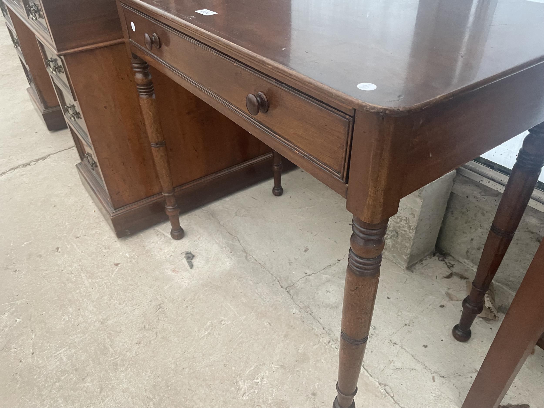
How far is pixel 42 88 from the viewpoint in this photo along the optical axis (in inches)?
93.5

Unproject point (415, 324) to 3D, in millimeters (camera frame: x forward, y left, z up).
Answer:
(1238, -444, -374)

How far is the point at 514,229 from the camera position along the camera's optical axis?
3.24 feet

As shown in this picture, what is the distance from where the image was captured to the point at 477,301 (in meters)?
1.12

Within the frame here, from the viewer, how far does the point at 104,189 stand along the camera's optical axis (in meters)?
1.64

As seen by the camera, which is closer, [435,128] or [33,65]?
[435,128]

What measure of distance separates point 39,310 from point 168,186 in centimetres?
60

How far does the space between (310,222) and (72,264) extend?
95 centimetres

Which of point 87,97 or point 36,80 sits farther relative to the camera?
point 36,80

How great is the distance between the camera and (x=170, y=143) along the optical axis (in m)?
1.58

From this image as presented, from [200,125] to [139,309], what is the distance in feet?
2.46

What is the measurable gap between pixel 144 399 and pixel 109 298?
0.42 m

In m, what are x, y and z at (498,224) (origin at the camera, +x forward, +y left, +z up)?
(0.99, -0.56, -0.05)

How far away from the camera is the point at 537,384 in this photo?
1.08 meters

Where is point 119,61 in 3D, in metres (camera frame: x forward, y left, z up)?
(1.35, 0.52, 0.48)

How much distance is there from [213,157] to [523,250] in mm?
1200

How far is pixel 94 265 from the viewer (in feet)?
4.98

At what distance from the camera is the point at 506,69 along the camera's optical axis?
22.9 inches

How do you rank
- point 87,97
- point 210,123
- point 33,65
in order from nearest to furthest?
point 87,97 → point 210,123 → point 33,65

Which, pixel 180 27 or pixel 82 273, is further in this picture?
pixel 82 273

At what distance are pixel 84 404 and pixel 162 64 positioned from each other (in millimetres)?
934

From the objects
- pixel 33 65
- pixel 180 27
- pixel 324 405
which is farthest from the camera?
pixel 33 65

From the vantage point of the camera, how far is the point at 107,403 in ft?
3.52
